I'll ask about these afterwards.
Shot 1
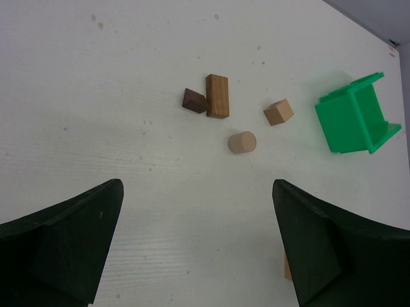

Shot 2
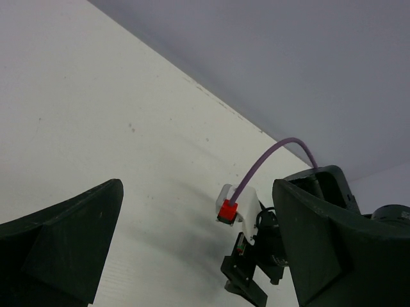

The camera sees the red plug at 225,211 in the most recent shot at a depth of 12.0in.
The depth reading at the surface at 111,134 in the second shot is 15.6in.
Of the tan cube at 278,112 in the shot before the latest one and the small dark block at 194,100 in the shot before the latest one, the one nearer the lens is the small dark block.
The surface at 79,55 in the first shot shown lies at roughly 10.9in from the camera.
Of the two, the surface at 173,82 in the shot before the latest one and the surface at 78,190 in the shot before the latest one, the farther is the surface at 173,82 in the shot before the latest one.
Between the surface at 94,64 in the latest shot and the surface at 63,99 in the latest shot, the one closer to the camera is the surface at 63,99 in the latest shot.
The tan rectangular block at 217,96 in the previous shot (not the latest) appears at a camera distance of 13.8in.
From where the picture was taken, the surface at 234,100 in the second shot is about 26.5in away.
